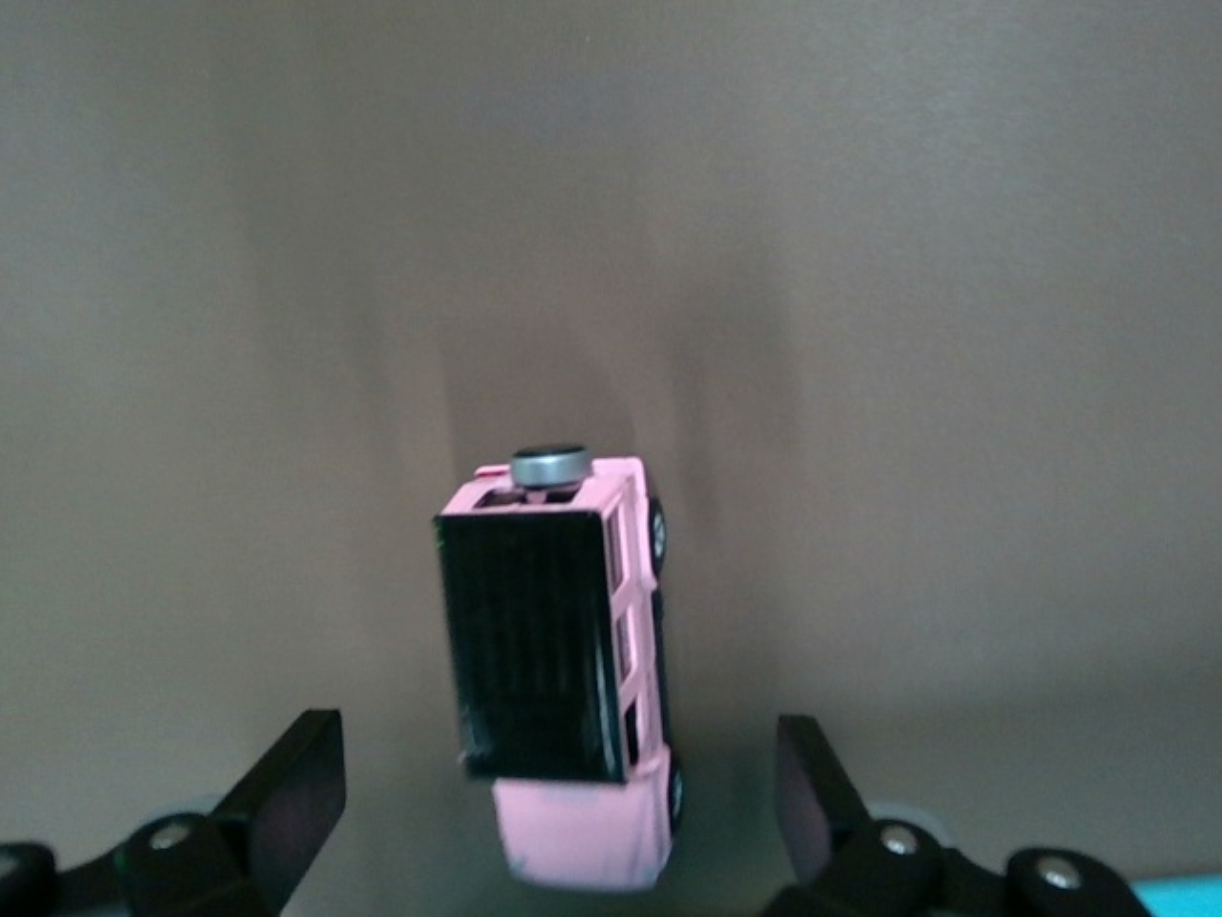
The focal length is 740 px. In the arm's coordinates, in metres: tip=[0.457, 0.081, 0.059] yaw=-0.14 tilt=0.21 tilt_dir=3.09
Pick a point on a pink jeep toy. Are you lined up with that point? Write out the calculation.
Pink jeep toy: at (554, 535)
Spot straight below the gripper: (572, 720)
Offset right in the picture ~ -0.002 m
Offset up in the picture ~ 0.043 m
Picture right, in the arm's axes = (cos(yaw), sin(yaw)) = (cos(-0.14), sin(-0.14)) = (0.990, -0.140)
Picture up, in the arm's axes = (-sin(yaw), cos(yaw)) = (0.140, 0.990)
Move = offset right * picture right + offset up * picture up = -0.002 * (0.990, -0.140) + 0.043 * (0.140, 0.990) = (0.004, 0.043) m
Target = tip + move = (0.457, 0.081) + (0.004, 0.043) = (0.461, 0.124) m
Length of the move = sqrt(0.004**2 + 0.043**2) = 0.043 m
Lined up (within 0.02 m)? 0.043 >= 0.02, so no
